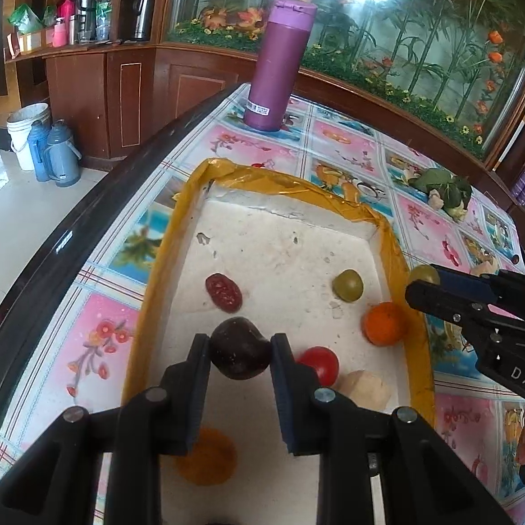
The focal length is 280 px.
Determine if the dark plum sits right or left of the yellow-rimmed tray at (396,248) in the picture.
Left
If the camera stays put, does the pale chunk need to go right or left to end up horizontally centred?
Left
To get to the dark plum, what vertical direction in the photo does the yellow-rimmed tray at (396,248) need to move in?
Down
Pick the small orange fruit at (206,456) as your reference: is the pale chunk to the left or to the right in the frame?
Right
